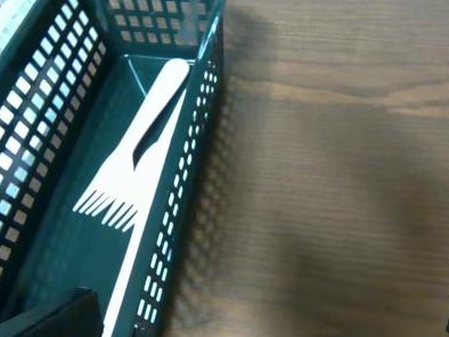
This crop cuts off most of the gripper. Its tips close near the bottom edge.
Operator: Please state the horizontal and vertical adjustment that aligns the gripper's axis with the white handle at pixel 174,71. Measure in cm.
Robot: left by 8.6, up by 3.0
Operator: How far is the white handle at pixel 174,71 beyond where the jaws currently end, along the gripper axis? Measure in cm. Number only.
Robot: 26.3
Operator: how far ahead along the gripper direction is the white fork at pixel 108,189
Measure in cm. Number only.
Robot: 17.4
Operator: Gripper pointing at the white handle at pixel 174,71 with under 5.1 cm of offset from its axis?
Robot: No.
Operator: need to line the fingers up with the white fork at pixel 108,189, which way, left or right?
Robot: left
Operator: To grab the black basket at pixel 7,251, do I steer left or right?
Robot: left
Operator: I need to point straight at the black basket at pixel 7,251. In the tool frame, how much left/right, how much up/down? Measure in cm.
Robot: left by 16.8, down by 6.2
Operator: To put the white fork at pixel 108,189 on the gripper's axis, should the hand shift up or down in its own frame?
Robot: down
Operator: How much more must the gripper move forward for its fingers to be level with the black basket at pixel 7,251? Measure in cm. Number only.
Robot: 12.2
